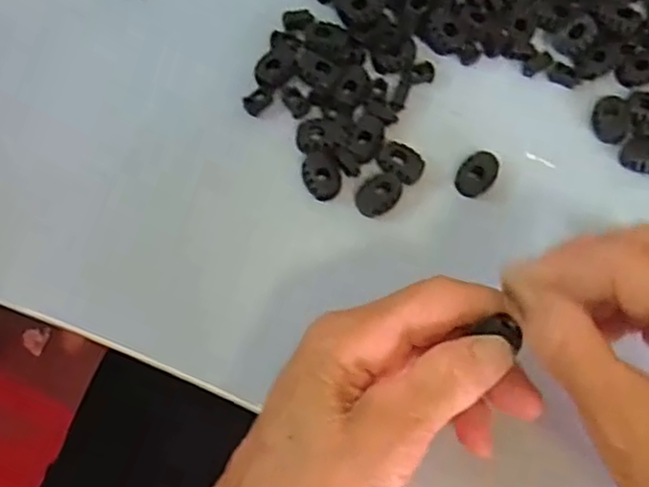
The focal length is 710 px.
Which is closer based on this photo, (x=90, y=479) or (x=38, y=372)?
(x=90, y=479)

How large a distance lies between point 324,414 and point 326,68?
173 millimetres

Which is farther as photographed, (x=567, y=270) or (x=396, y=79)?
(x=396, y=79)

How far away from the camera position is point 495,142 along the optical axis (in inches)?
13.25

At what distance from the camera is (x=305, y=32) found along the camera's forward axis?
0.342 metres

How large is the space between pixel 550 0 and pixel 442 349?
208mm

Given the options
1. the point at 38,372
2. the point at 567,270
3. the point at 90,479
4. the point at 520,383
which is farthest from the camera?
the point at 38,372

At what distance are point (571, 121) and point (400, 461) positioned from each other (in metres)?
0.196

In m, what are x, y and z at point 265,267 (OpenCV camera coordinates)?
(-0.027, 0.011, 0.316)

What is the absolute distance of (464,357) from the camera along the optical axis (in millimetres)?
244

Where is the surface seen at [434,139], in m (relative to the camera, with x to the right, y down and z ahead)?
(0.052, -0.049, 0.334)

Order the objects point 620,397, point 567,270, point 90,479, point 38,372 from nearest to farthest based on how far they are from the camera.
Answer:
point 620,397
point 567,270
point 90,479
point 38,372

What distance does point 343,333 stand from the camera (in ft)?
0.807

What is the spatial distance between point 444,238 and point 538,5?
0.133m

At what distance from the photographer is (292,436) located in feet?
0.764

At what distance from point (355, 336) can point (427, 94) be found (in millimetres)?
146

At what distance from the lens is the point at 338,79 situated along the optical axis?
0.334 meters

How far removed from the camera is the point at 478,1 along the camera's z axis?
0.352m

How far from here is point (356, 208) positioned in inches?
12.69

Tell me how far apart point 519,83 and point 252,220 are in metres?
0.147

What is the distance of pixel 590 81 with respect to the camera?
1.140ft

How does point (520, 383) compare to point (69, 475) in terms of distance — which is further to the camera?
point (69, 475)

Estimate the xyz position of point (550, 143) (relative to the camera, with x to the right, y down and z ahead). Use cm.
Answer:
(10.8, -4.8, 33.8)
